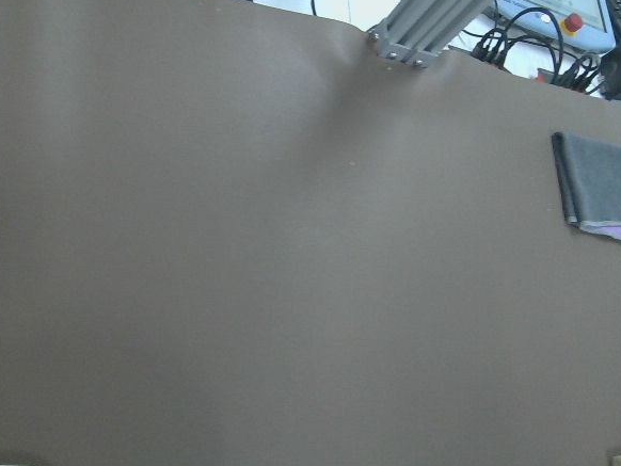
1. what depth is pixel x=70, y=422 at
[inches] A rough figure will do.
12 in.
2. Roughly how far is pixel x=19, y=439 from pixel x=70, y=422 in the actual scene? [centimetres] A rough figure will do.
Straight line: 3 cm.
